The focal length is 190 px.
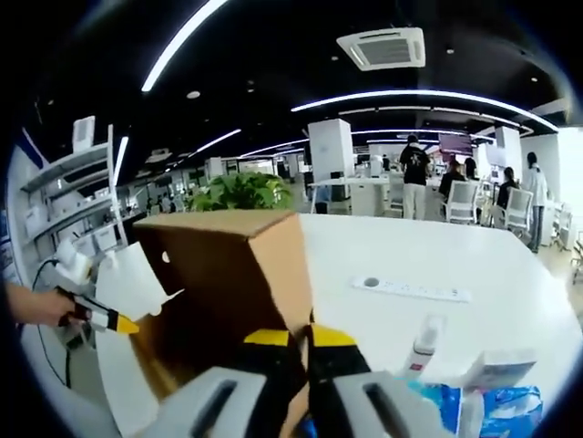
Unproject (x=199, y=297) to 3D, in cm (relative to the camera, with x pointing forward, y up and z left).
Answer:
(25.6, -9.5, 15.5)

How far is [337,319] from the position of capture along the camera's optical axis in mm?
334

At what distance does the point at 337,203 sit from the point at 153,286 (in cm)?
454.6

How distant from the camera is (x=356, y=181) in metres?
3.16

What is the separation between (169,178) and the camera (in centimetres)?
537.2

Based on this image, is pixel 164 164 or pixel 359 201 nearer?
pixel 359 201

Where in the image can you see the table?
[474,319]

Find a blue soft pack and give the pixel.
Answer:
(496,401)

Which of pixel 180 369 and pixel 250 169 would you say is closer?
pixel 180 369

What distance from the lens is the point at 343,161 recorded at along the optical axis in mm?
5173

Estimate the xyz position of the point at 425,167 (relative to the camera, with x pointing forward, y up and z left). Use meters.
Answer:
(2.093, 0.924, -1.718)

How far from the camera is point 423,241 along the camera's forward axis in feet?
1.96

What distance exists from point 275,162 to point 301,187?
1189 millimetres

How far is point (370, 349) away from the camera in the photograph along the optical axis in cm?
25.2

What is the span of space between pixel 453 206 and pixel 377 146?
4.58 m

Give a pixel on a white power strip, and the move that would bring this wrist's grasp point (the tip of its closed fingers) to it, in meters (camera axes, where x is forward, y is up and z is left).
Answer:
(414,290), offset (0.238, -0.070, -0.249)

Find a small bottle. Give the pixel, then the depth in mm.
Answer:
(424,345), 148 mm

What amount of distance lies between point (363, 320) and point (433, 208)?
2656 mm

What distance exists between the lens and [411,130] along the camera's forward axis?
486.4cm

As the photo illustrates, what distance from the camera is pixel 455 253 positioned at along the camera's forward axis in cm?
47.1

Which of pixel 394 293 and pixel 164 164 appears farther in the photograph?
pixel 164 164
